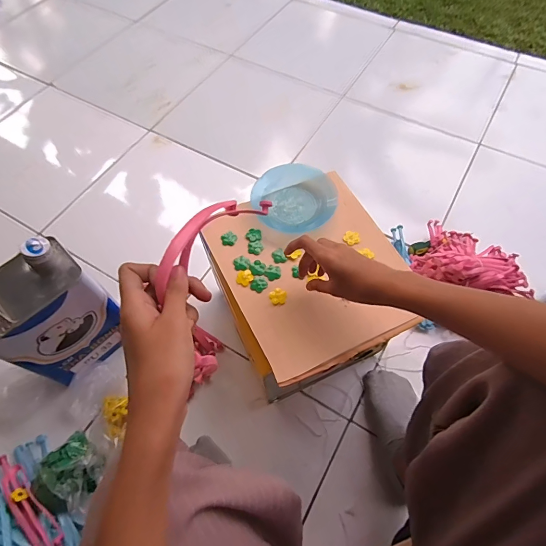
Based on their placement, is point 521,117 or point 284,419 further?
point 521,117

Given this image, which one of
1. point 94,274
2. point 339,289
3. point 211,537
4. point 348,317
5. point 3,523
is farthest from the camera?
point 94,274

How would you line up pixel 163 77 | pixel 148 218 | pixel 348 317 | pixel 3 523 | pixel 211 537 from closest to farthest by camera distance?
pixel 211 537
pixel 348 317
pixel 3 523
pixel 148 218
pixel 163 77

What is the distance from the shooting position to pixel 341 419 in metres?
0.650

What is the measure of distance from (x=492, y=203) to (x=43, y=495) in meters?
1.179

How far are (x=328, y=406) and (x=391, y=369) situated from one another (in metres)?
0.137

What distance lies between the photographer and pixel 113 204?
2.983 ft

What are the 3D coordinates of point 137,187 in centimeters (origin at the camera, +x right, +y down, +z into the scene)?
(-34.6, -21.8, 93.8)

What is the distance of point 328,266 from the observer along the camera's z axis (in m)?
0.413

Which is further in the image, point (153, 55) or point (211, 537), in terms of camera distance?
point (153, 55)

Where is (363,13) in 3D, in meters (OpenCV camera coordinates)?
(0.301, -0.862, 1.219)

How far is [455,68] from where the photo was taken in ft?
3.546

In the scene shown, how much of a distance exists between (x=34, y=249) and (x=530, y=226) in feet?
3.678

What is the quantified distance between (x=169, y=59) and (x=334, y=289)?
3.363 ft

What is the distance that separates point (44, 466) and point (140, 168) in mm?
680

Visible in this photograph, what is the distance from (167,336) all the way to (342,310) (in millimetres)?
295

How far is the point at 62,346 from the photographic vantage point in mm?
594

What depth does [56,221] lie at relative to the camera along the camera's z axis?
828mm

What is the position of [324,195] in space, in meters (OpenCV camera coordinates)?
(0.079, -0.118, 0.564)

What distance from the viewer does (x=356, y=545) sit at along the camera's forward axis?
565 mm

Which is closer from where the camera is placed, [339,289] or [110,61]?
[339,289]

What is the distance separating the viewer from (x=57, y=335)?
0.571 m

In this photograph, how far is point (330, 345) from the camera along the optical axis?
0.466m
